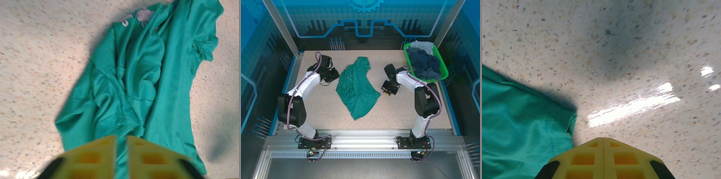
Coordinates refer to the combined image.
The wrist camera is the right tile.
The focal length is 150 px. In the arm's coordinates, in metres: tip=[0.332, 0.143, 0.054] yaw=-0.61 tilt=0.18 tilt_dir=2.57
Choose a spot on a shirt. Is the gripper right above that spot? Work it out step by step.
Shirt: at (519, 127)
Where the gripper would land: (612, 107)
Gap right in the picture ≈ -0.085 m
Gap up in the picture ≈ -0.019 m
Picture right, in the arm's axes = (cos(yaw), sin(yaw)) = (cos(-0.61), sin(-0.61)) = (0.820, -0.573)
Picture up, in the arm's axes = (-sin(yaw), cos(yaw)) = (0.573, 0.820)
Move = gap right × picture right + gap up × picture up = -0.085 × (0.820, -0.573) + (-0.019) × (0.573, 0.820) = (-0.081, 0.033) m
New position = tip + move = (0.332, 0.143) + (-0.081, 0.033) = (0.251, 0.176) m
Length of the move = √((-0.081)² + 0.033²) = 0.087 m
Lined up (within 0.02 m)? 0.087 ≥ 0.02, so no
